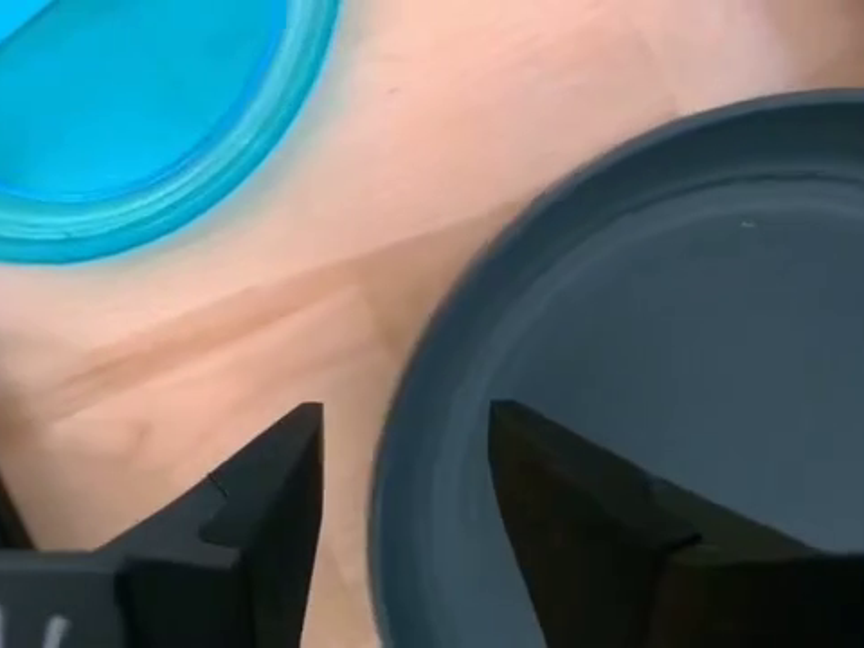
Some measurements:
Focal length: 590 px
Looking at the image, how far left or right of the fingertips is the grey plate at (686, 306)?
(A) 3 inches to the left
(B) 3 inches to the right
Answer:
B
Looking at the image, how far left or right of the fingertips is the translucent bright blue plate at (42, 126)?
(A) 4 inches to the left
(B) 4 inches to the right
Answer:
A
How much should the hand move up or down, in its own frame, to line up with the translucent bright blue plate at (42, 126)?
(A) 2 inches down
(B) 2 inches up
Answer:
B
